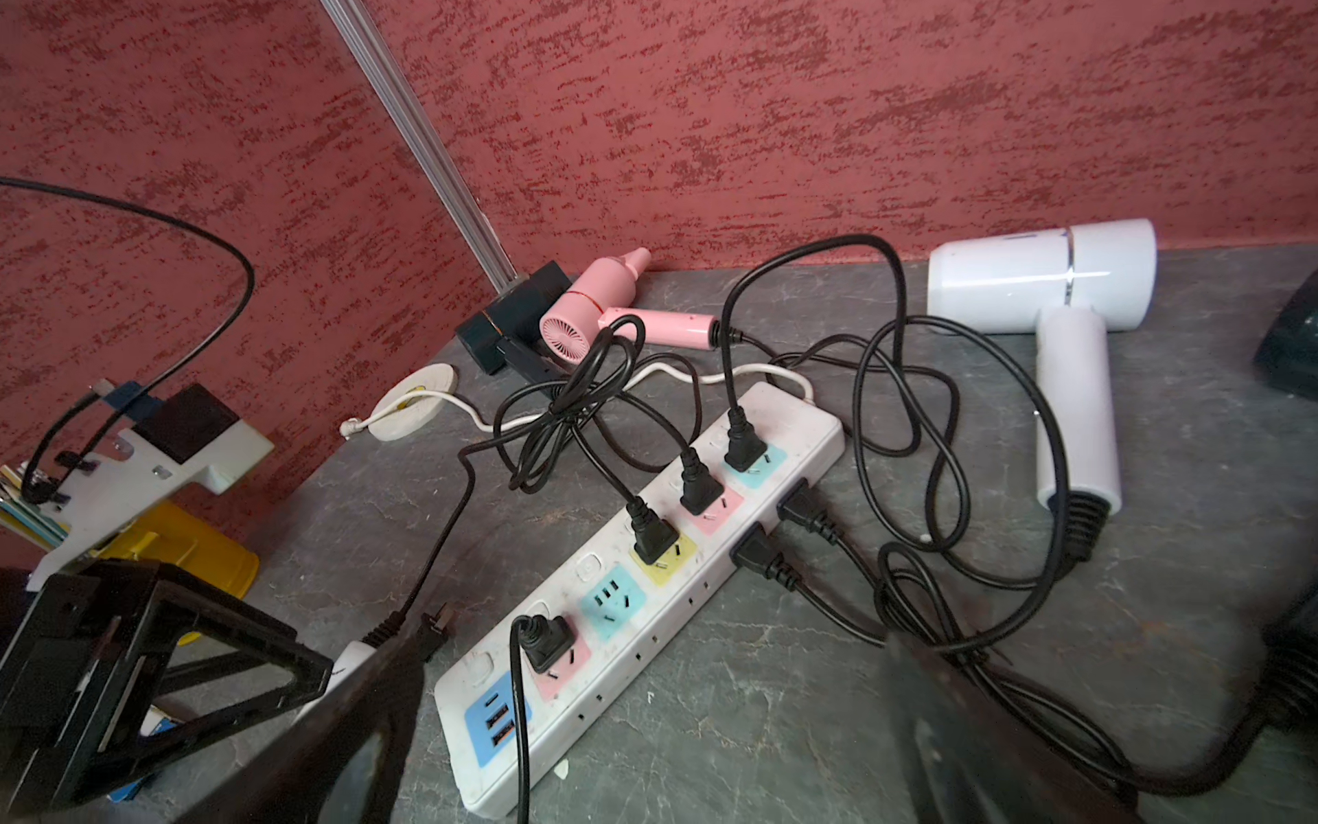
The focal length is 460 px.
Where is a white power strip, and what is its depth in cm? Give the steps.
Pixel: (625, 602)
Edge pixels: (582, 546), (674, 635)
Size in the image = √((674 − 582)² + (635 − 546)²) = 128 px
True size ≈ 8.2 cm
Distance = focal length × true size / size in the image = 460 × 8.2 / 128 = 29.5 cm
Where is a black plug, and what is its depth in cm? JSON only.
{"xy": [656, 536], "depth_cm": 28.8}
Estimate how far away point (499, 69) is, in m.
0.57
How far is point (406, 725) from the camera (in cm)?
9.2
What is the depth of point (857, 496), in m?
0.31
